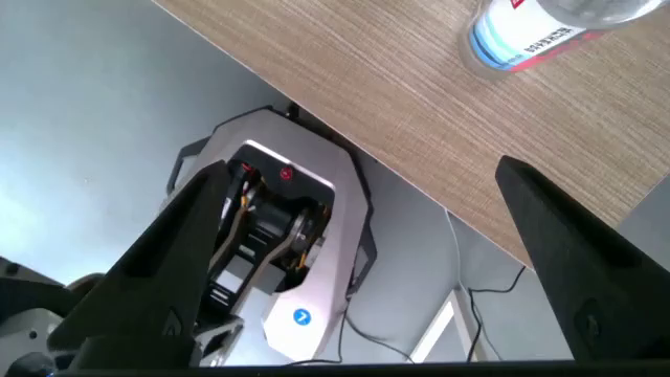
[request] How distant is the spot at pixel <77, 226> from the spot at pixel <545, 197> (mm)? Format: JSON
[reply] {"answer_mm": 1552}
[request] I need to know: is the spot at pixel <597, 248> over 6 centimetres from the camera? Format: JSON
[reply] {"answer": true}
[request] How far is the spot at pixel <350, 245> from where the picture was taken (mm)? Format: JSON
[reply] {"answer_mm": 799}
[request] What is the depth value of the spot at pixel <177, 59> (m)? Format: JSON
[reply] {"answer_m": 1.053}
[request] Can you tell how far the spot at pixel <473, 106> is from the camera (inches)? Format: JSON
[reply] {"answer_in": 11.3}
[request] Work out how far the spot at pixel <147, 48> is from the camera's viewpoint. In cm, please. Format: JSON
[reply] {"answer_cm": 107.2}
